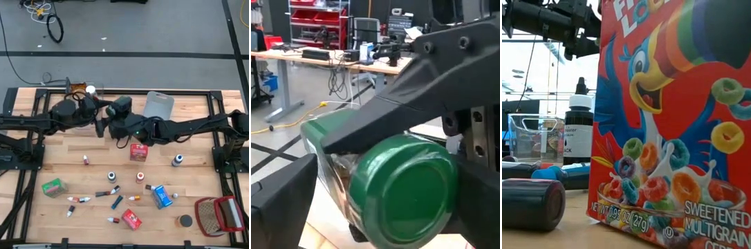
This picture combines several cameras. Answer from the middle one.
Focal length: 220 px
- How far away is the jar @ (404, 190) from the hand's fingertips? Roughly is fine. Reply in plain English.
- The Euclidean distance from the gripper fingertips to the jar @ (404, 190) is 0.03 m.
